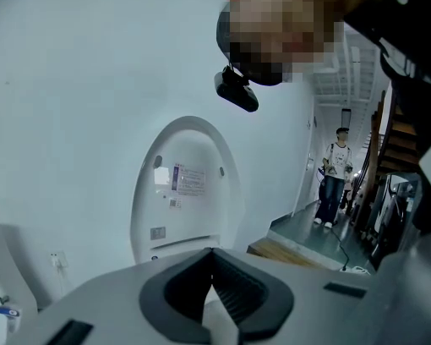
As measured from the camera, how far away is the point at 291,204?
1677 millimetres

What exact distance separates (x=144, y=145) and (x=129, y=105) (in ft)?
0.447

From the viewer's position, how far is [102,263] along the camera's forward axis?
0.943 ft

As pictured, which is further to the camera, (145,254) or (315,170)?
(315,170)

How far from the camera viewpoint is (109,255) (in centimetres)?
30.6

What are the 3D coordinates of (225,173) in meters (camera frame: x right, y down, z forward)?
(0.044, 0.001, 0.529)

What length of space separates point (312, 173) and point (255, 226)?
2052mm

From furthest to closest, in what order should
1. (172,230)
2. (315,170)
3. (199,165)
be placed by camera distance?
1. (315,170)
2. (199,165)
3. (172,230)

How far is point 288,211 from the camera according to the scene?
5.410 feet

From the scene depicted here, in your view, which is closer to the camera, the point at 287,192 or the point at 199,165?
the point at 199,165

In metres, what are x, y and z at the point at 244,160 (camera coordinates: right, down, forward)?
(0.165, -0.073, 0.739)

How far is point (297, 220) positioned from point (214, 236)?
5.793ft

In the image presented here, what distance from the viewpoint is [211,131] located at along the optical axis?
491 millimetres

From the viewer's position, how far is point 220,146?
511 mm

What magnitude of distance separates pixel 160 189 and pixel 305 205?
10.110 feet

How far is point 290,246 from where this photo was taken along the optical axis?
105.3cm

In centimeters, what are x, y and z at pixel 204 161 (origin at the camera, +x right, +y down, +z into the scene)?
(-4.2, -4.0, 47.4)

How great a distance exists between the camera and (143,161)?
0.978 ft

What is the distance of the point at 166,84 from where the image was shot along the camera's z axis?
0.388 m

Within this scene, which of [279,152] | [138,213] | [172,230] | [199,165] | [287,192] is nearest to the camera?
[138,213]

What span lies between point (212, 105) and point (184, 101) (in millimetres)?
137

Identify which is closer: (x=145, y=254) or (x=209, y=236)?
(x=145, y=254)

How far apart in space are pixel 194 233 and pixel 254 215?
0.664m
